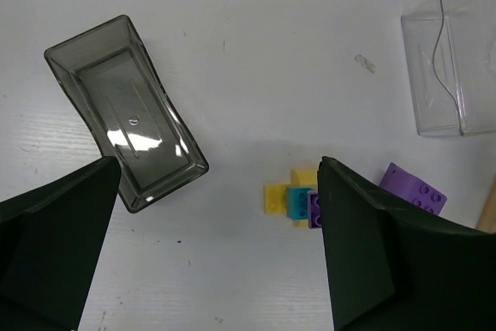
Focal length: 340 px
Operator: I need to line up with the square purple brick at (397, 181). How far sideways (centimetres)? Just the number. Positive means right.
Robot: +19.5
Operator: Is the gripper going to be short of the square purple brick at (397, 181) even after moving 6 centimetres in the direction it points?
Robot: yes
